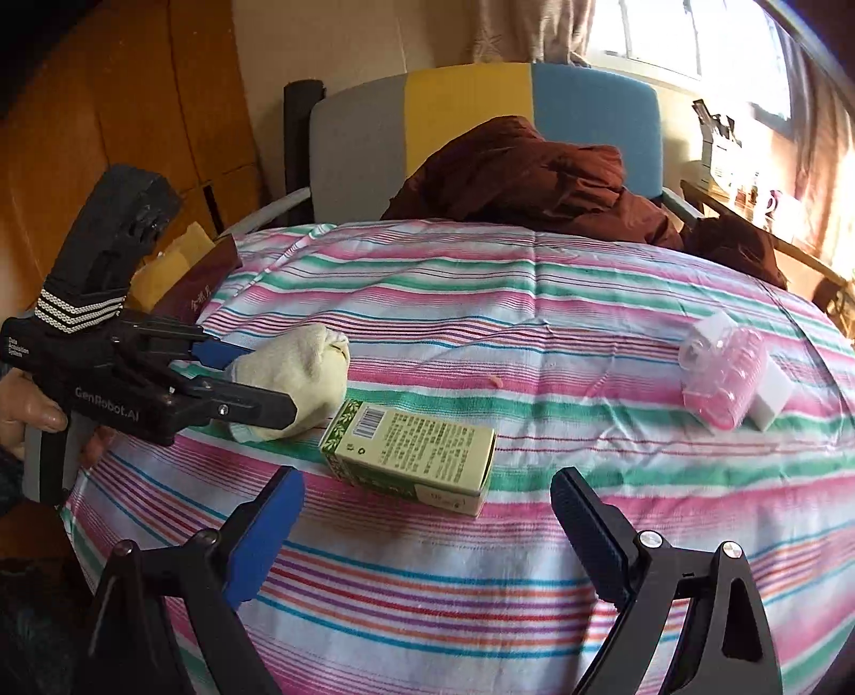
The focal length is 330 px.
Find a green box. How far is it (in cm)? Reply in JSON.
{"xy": [434, 462], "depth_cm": 12.4}
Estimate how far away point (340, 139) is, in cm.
85.6
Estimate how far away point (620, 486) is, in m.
0.133
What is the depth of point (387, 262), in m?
0.333
